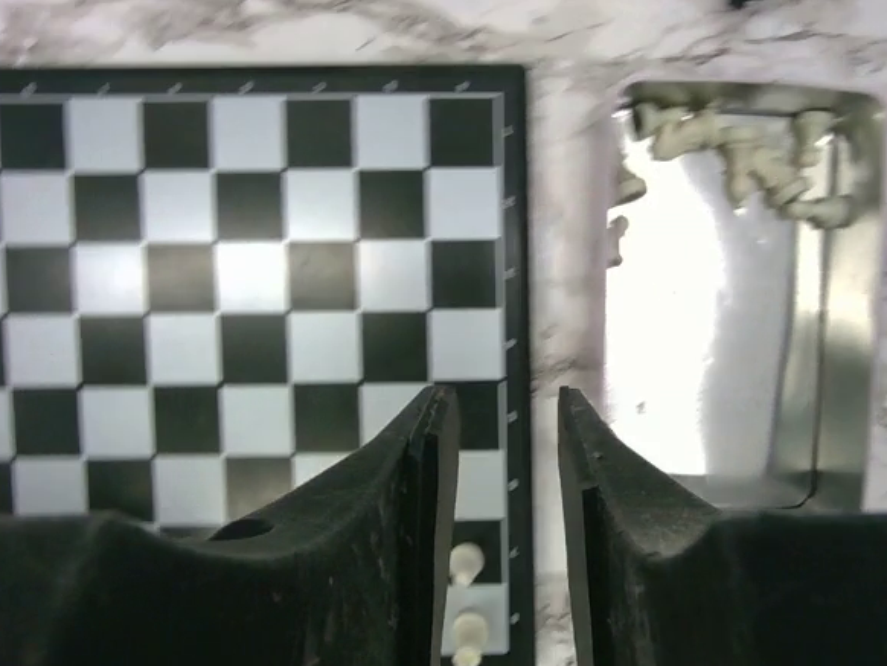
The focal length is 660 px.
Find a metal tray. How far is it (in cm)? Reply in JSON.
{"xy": [738, 328], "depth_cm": 31.8}
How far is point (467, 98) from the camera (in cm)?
29.5
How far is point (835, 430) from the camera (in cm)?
30.7
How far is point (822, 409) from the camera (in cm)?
31.9
